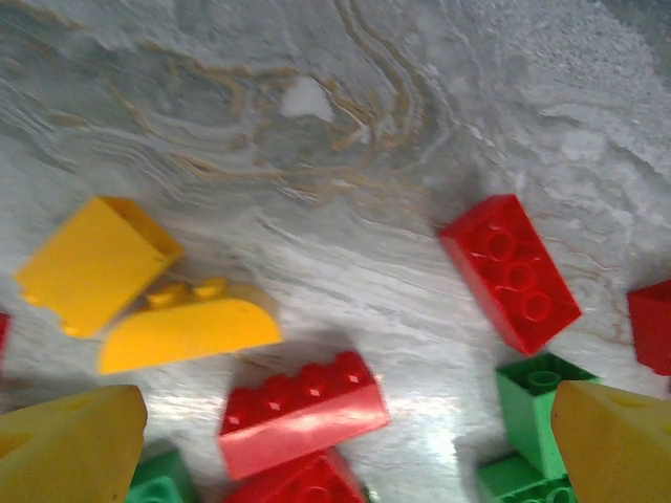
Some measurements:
Cutting away the image from the bottom up, is the green lego @ (161, 479) gone before the yellow brick @ (110, 250)?
=> yes
If you swept your eyes down from the top edge of the picture, which of the yellow brick @ (110, 250) or the green lego @ (161, 479) would you come to first?
=> the yellow brick
After mirroring the image left-to-right, would the green lego @ (161, 479) sit to the right or left of the green brick @ (529, 381)?
=> right
If a cloth were dragged sideways across the view toward the right, which would be the final one it met, the green brick @ (529, 381) or the green lego @ (161, 479)?
=> the green brick
